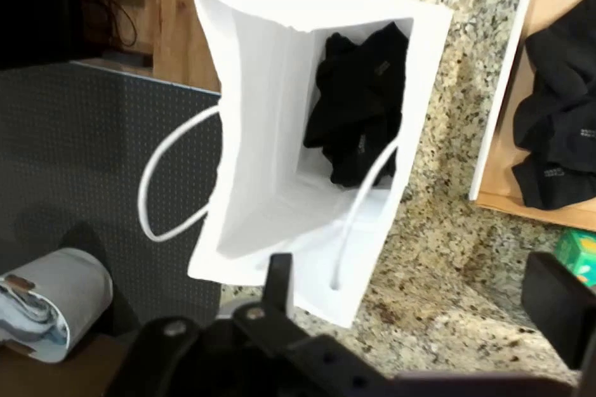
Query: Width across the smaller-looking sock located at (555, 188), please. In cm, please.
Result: 5.5 cm.
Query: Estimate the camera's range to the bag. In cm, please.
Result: 53.2 cm.
